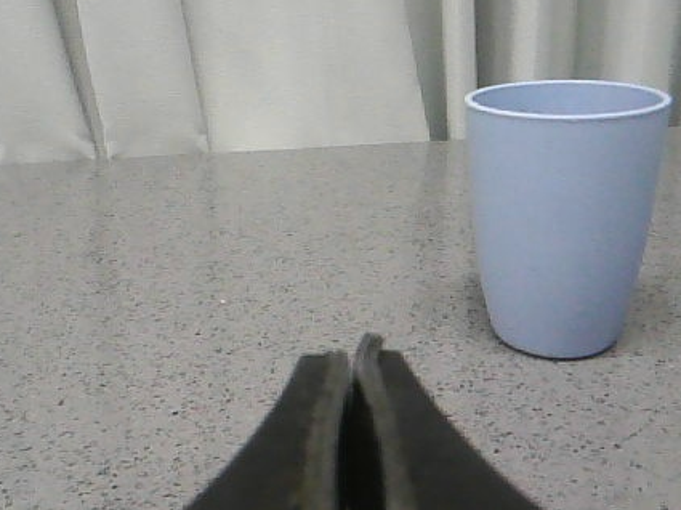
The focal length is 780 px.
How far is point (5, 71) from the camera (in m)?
0.638
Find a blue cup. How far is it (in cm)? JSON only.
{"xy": [566, 153], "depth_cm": 28.6}
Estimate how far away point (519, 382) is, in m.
0.313
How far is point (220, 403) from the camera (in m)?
0.306
